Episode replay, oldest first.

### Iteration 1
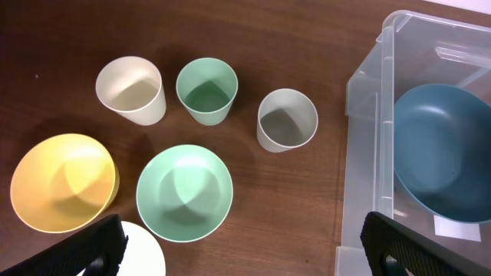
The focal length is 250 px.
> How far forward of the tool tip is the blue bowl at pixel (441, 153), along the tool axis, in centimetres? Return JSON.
{"result_cm": 27.6}

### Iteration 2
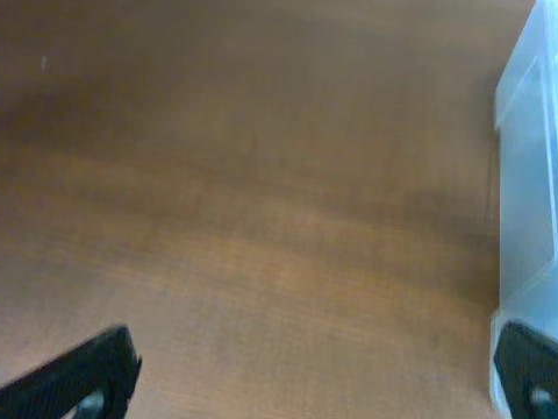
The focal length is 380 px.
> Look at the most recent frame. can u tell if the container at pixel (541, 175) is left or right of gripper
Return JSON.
{"result": "right"}
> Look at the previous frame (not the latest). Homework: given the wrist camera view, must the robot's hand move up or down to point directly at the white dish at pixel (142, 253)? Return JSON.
{"result": "down"}
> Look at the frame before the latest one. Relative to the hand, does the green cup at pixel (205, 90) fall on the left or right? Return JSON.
{"result": "left"}
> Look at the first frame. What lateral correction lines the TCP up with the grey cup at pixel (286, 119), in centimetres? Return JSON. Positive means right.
{"right_cm": 6.2}
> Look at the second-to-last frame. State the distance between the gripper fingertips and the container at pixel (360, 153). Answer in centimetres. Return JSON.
{"result_cm": 29.1}
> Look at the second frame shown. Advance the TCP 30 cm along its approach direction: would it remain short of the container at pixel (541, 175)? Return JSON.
{"result": false}
